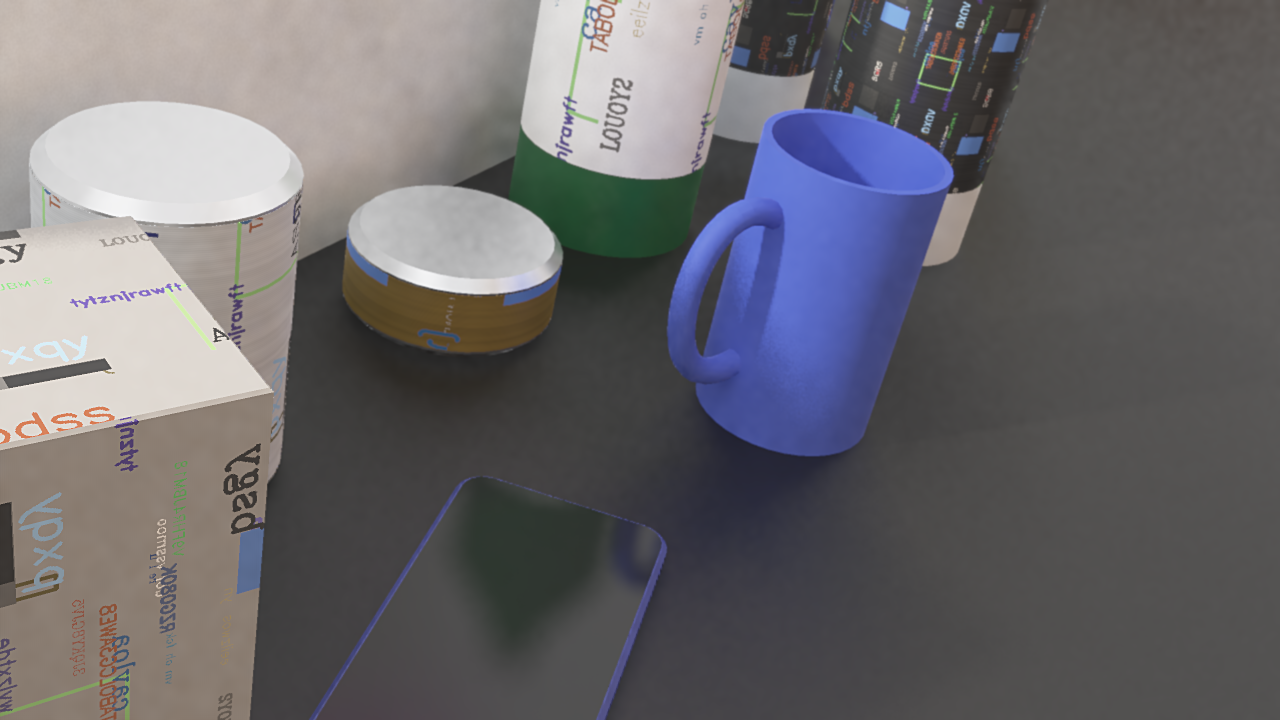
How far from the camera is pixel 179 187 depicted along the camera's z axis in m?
0.379

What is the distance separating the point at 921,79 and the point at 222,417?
1.445 feet

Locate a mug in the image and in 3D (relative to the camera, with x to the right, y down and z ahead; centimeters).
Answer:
[810, 280], at (6.0, -2.8, 49.1)

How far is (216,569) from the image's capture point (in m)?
0.302

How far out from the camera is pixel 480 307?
525mm

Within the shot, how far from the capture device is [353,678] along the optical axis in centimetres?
37.9

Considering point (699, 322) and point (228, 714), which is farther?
point (699, 322)

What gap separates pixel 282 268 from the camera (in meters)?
0.405

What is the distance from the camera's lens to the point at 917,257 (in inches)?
19.61

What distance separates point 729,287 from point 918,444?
103mm

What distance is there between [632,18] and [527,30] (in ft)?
0.342

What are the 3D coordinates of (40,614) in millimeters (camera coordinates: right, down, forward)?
(-120, 51, 279)

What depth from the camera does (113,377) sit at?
277 mm

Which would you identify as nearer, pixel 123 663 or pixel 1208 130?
pixel 123 663

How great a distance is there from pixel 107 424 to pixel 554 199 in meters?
0.377

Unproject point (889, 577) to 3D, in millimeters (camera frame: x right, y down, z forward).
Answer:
(85, 74, 477)

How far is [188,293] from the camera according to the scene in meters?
0.308

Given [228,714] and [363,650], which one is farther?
[363,650]
